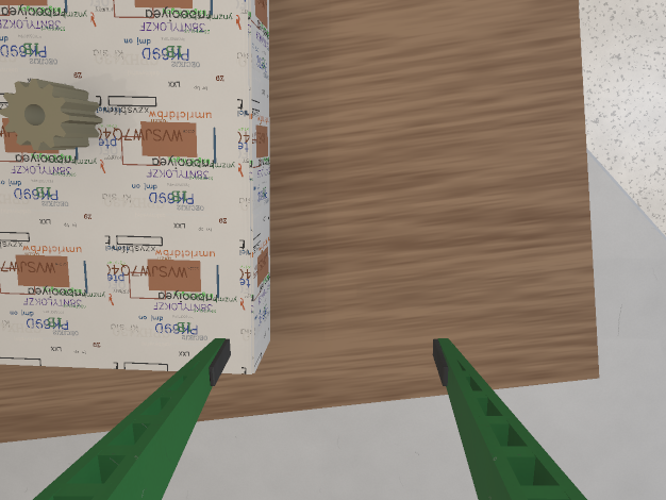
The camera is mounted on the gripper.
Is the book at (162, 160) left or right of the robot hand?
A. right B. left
B.
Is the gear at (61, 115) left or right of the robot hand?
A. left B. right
A.
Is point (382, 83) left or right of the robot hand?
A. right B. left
A.
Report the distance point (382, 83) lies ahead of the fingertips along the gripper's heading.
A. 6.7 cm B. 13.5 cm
A.
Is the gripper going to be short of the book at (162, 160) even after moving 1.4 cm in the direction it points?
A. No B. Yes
B.
